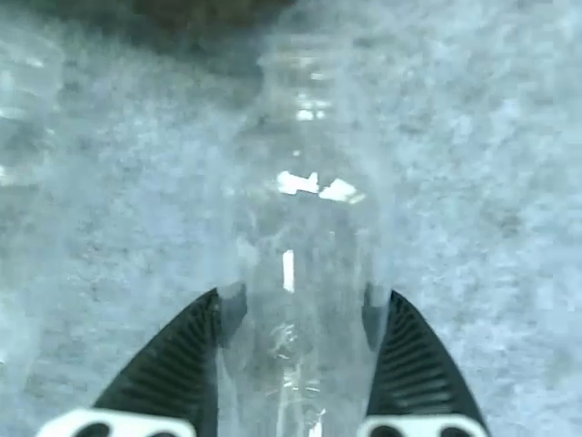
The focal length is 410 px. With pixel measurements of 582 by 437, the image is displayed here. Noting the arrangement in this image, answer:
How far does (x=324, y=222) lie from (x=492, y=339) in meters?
0.068

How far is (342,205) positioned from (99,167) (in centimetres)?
6.6

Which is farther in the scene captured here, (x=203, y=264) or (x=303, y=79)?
(x=203, y=264)

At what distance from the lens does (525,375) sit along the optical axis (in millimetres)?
135

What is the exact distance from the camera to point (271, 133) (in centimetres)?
10.6

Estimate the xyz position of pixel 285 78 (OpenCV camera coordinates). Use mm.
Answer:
(-4, -34, 100)

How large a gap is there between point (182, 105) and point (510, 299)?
10.9 centimetres

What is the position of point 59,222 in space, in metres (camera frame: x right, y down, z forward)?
(-0.069, 0.001, 0.118)

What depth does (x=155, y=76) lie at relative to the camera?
101mm

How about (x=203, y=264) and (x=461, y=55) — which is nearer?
(x=461, y=55)

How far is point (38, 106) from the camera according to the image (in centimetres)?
10.5

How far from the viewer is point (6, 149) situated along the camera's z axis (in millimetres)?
110

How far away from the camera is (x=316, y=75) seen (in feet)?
0.327

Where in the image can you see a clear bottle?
[305, 209]

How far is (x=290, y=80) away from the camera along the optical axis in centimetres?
10.0

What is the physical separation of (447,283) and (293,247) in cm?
4.8

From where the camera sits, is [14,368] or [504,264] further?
[14,368]

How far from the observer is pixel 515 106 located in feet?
0.332
